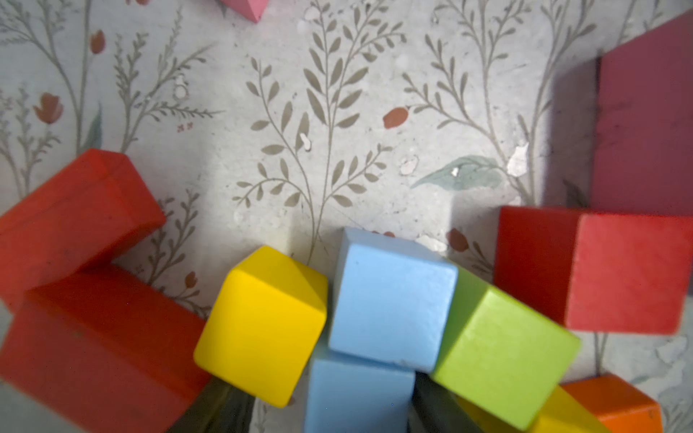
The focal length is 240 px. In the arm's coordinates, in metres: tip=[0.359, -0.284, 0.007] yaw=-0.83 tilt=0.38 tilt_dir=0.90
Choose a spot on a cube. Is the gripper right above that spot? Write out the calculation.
Cube: pixel (389, 299)
Where the gripper would land: (329, 351)
Offset right in the picture ≈ 0.018 m
Offset up in the picture ≈ 0.031 m
Picture right, in the arm's axes = (cos(yaw), sin(yaw)) = (cos(-0.83), sin(-0.83)) = (0.675, -0.738)
Picture up, in the arm's axes = (-sin(yaw), cos(yaw)) = (0.738, 0.675)
Move = offset right * picture right + offset up * picture up = 0.018 * (0.675, -0.738) + 0.031 * (0.738, 0.675) = (0.035, 0.008) m
Target = tip + move = (0.359, -0.284) + (0.035, 0.008) = (0.394, -0.276) m
Length of the move = sqrt(0.035^2 + 0.008^2) = 0.036 m
Lined up (within 0.02 m)? 0.036 >= 0.02, so no
